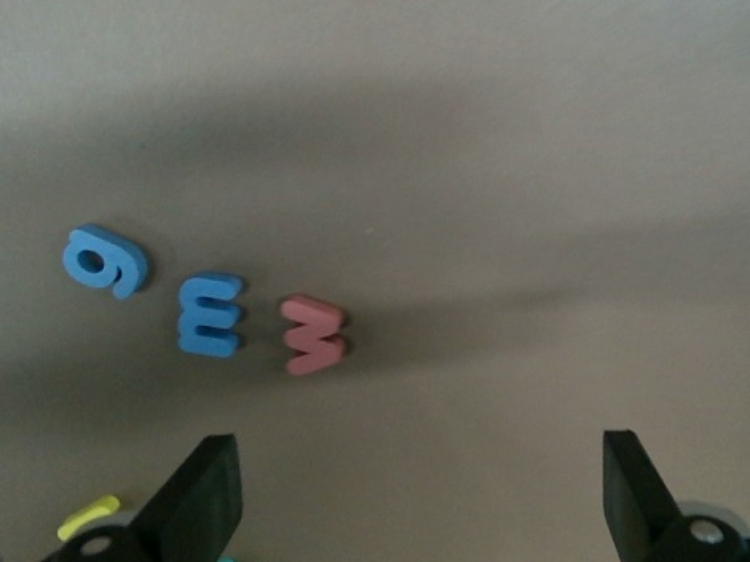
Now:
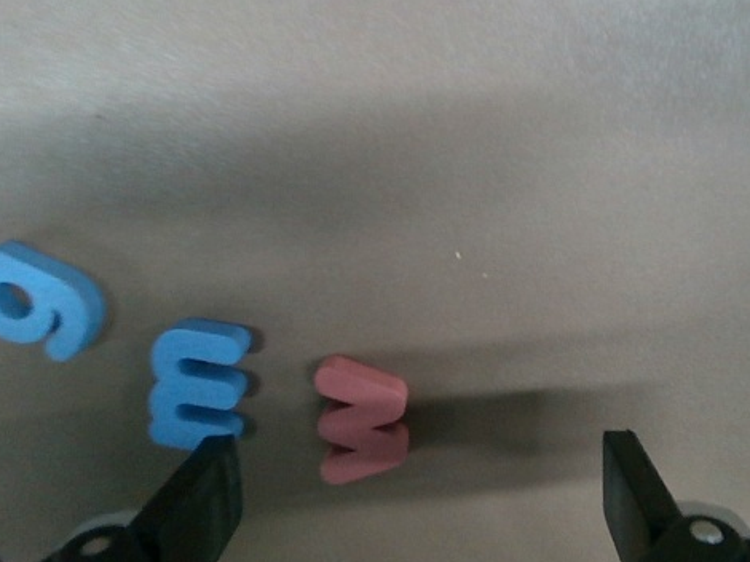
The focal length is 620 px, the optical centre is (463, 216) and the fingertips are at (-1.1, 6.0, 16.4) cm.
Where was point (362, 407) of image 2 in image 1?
[312, 326]
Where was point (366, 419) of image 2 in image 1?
[315, 333]
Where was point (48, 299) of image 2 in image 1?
[113, 260]
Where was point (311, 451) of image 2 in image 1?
[280, 353]
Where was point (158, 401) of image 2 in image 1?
[184, 324]
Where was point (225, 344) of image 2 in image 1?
[225, 286]
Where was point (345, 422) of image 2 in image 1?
[301, 335]
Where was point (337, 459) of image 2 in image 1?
[297, 359]
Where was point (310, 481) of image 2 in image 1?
[279, 372]
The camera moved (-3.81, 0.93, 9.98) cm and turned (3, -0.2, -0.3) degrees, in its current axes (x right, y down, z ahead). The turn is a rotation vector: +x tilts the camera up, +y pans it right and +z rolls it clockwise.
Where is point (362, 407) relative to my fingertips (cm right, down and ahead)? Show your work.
Same point in image 1: (312, 326)
Lens distortion: small
With the camera's turn undone = (312, 326) rotated by (-3, 0.2, 0.3) degrees = (312, 359)
Shift in x = 312 - 362 = -50 px
Pixels from centre = 312 - 463 = -151 px
Depth = (focal length * move right - pixels from centre * move ahead) / shift = (620 * (-3.81) - (-151) * 9.98) / (-50) = (-2362.2 - (-1506.98)) / (-50) = -855.22 / (-50) = 17.1 cm
Right of the camera = (x - centre x) * depth / focal length = (362 - 463) * 17.1 / 620 = -2.8 cm
Down from the camera = (y - centre y) * depth / focal length = (407 - 216) * 17.1 / 620 = 5.3 cm
From the fingertips = (right, down, depth) - fingertips = (-2.8, 5.3, 17.1) - (-1.1, 6.0, 16.4) = (-1.7, -0.7, 0.7) cm
Between the fingers? maybe
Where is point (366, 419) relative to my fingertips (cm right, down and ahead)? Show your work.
Same point in image 1: (315, 333)
Lens distortion: small
With the camera's turn undone = (315, 333) rotated by (-3, 0.2, 0.3) degrees = (315, 366)
Shift in y = 366 - 419 = -53 px
Pixels from centre = 366 - 216 = 150 px
Depth = (focal length * move down - pixels from centre * move ahead) / shift = (620 * 0.93 - 150 * 9.98) / (-53) = (576.6 - 1497) / (-53) = -920.4 / (-53) = 17.4 cm
Right of the camera = (x - centre x) * depth / focal length = (366 - 463) * 17.4 / 620 = -2.7 cm
Down from the camera = (y - centre y) * depth / focal length = (419 - 216) * 17.4 / 620 = 5.7 cm
From the fingertips = (right, down, depth) - fingertips = (-2.7, 5.7, 17.4) - (-1.1, 6.0, 16.4) = (-1.6, -0.3, 1.0) cm
Between the fingers? maybe
